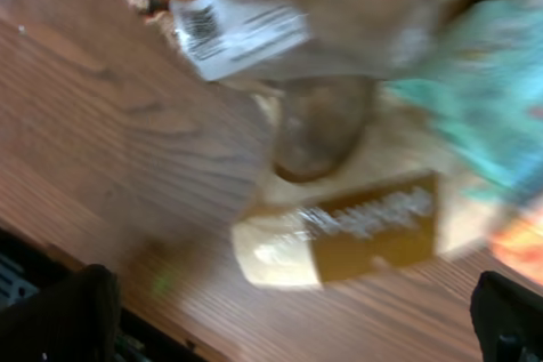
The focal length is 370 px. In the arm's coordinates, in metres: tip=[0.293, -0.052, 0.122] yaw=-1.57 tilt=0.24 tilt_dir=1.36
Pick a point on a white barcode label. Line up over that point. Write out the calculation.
White barcode label: pixel (237, 30)
Spot straight below the gripper: (341, 143)
Gap right in the picture ≈ -0.046 m
Gap up in the picture ≈ 0.055 m
Picture right, in the arm's axes = (cos(yaw), sin(yaw)) = (cos(-1.57), sin(-1.57)) = (0.001, -1.000)
Picture up, in the arm's axes = (-sin(yaw), cos(yaw)) = (1.000, 0.001)
Move = gap right × picture right + gap up × picture up = -0.046 × (0.001, -1.000) + 0.055 × (1.000, 0.001) = (0.055, 0.046) m
Goal = tip + move = (0.293, -0.052) + (0.055, 0.046) = (0.348, -0.006) m
Distance to move = √(0.055² + 0.046²) = 0.072 m
Lined up before the move (within 0.02 m)? 0.072 ≥ 0.02, so no
